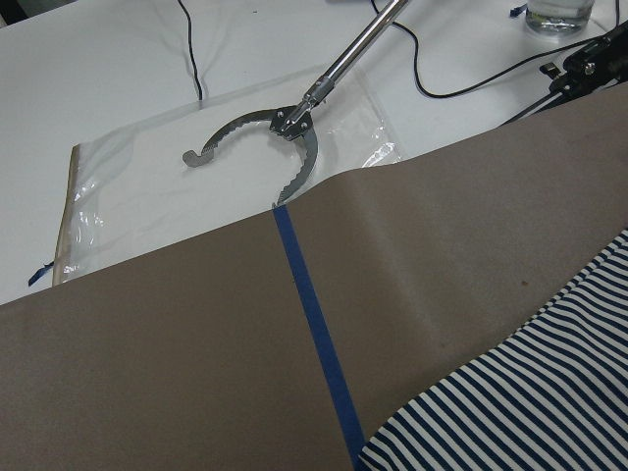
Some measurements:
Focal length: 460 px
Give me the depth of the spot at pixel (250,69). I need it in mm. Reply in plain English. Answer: I'd estimate 605 millimeters.
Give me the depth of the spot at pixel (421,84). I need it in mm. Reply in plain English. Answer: I'd estimate 530 millimeters.
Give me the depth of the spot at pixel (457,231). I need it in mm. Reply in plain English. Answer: I'd estimate 291 millimeters.
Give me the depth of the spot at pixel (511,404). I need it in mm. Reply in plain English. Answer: I'd estimate 221 millimeters.
